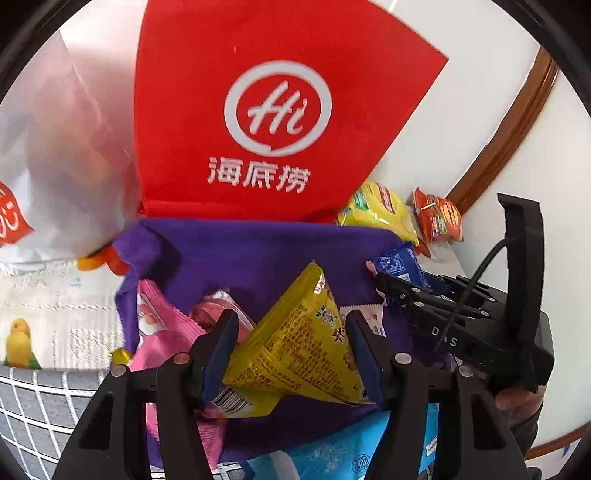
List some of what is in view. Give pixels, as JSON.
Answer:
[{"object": "yellow snack packet", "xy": [299, 343]}]

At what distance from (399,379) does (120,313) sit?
0.652 feet

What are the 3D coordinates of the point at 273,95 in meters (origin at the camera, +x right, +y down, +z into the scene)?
(-0.013, -0.118, 0.135)

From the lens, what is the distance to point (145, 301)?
0.348ft

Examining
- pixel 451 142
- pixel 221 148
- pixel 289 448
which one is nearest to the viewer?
pixel 289 448

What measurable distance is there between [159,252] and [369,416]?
0.749 feet

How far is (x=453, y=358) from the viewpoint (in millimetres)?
255

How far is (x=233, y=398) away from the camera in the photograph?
3.62 inches

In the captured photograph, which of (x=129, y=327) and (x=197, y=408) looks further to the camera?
(x=129, y=327)

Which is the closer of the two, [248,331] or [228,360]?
[228,360]

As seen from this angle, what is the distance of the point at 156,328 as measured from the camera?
0.097m

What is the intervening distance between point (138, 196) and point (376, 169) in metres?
0.389

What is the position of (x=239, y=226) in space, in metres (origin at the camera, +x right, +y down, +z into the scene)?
(-0.054, -0.031, 0.229)

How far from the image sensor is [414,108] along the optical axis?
0.150m

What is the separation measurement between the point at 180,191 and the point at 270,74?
13.1 centimetres

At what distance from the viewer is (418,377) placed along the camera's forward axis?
0.060 meters

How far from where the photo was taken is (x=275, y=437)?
128 millimetres

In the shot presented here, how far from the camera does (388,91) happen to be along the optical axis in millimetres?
137
